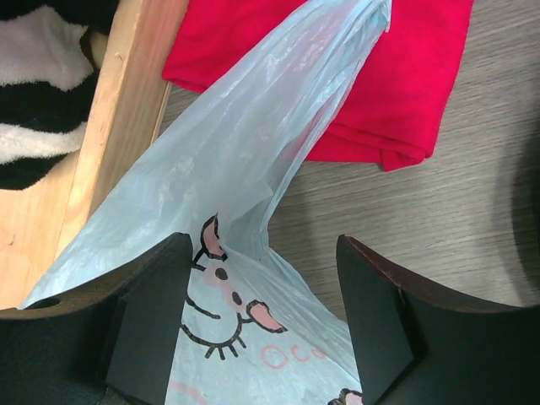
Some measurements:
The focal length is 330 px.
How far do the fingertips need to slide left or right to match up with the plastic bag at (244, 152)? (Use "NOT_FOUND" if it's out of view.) Left: 1.0 centimeters
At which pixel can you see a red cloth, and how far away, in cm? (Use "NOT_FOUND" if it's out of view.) (406, 83), 19.0 centimeters
